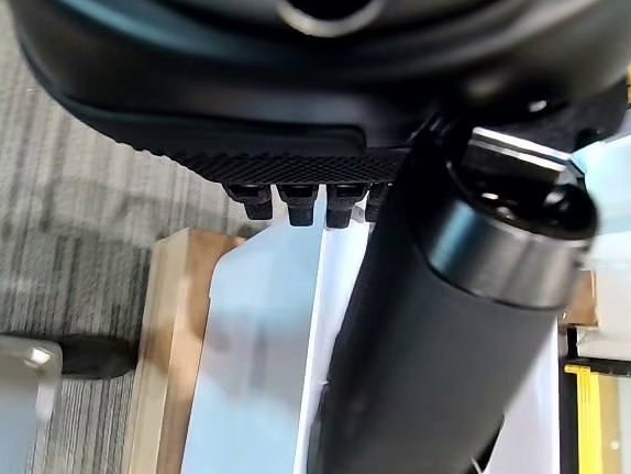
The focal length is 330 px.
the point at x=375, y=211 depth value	15 centimeters.
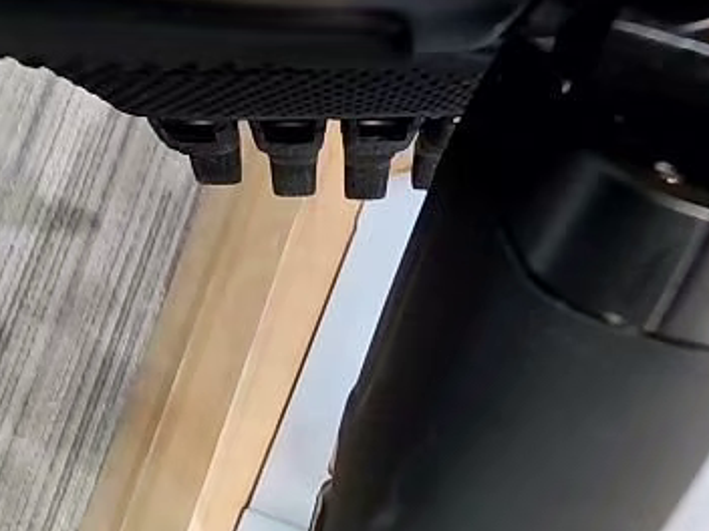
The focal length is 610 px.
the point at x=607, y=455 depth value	7 centimeters.
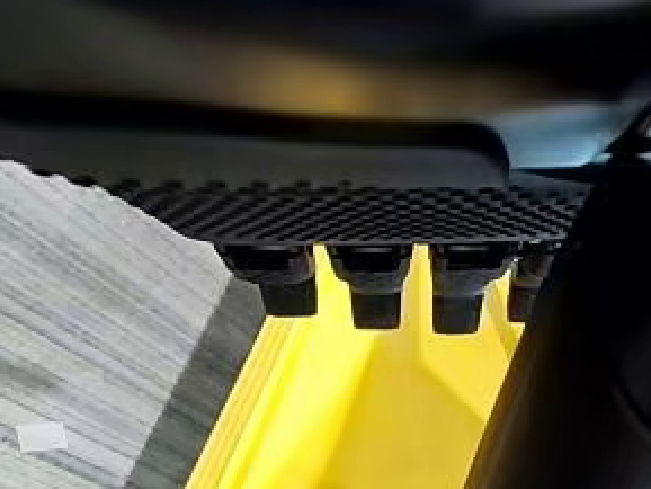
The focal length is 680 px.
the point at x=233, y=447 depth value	58 centimeters.
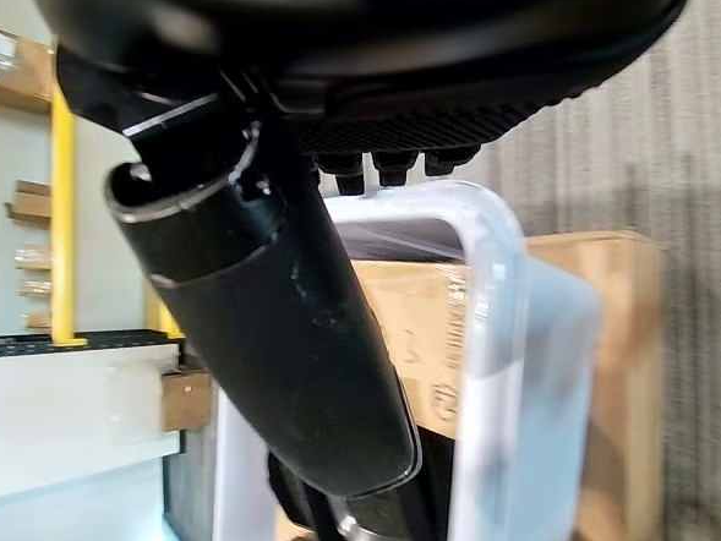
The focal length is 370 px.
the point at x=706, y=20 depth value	53 centimeters.
